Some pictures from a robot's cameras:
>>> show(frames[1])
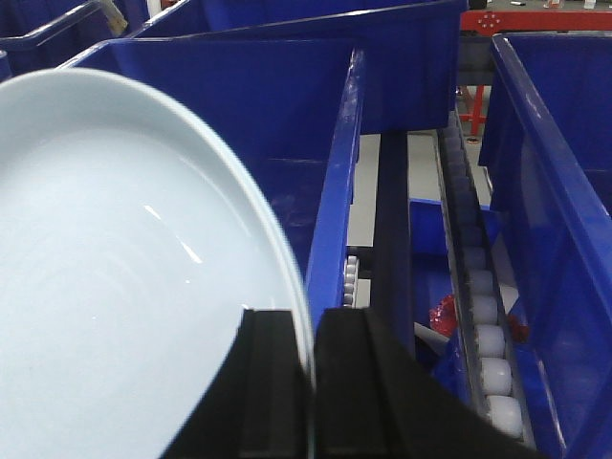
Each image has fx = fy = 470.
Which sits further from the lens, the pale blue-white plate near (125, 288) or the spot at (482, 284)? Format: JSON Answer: {"value": "spot at (482, 284)"}
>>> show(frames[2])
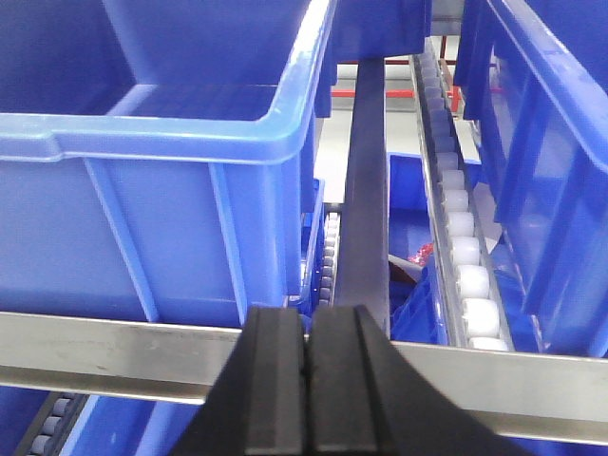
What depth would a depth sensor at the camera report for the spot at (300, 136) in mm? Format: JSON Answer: {"value_mm": 245}
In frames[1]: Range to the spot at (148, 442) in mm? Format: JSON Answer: {"value_mm": 145}
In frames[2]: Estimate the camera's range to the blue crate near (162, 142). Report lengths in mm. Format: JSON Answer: {"value_mm": 241}
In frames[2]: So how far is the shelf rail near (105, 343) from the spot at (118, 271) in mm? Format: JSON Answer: {"value_mm": 60}
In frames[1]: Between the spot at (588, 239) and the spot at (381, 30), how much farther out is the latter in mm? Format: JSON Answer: {"value_mm": 335}
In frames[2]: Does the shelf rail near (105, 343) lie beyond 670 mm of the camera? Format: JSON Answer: {"value": false}
